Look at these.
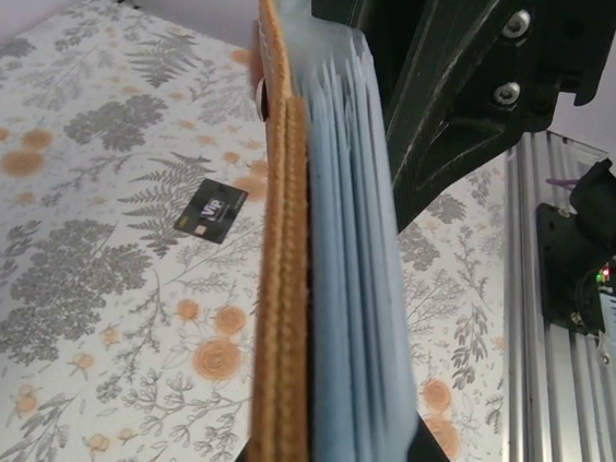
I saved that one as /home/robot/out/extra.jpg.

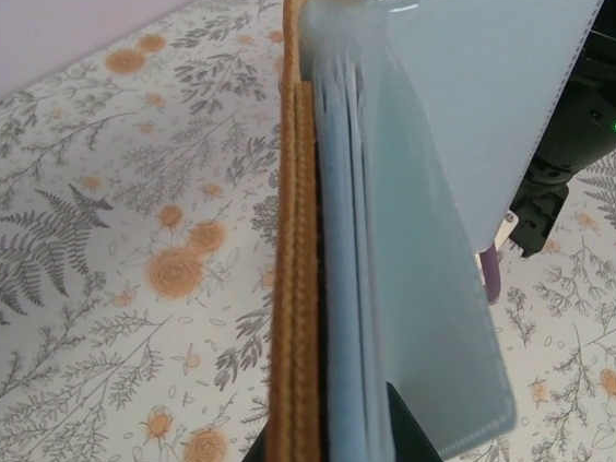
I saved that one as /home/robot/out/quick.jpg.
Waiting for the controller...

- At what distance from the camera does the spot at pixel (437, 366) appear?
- 4.4 inches.
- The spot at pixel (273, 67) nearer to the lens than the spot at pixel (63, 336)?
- No.
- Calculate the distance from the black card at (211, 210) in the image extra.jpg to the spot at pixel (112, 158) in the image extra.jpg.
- Straight line: 5.1 inches.
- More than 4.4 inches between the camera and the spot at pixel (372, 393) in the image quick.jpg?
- No.
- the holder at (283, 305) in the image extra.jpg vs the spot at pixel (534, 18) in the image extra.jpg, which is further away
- It's the spot at pixel (534, 18) in the image extra.jpg.
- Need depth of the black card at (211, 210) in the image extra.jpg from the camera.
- It's roughly 20.6 inches from the lens.
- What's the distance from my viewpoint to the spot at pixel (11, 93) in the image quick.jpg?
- The camera is 19.3 inches from the spot at pixel (11, 93) in the image quick.jpg.
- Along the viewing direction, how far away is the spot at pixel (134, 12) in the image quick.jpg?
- Close to 21.3 inches.
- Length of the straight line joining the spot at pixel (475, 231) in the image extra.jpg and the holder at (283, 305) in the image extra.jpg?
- They're about 22.2 inches apart.
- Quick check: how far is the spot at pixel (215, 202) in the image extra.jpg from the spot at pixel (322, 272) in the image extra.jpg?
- ~18.6 inches
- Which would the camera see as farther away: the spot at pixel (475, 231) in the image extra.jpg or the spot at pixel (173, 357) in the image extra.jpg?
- It's the spot at pixel (475, 231) in the image extra.jpg.
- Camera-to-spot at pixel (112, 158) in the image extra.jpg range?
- Its depth is about 21.4 inches.
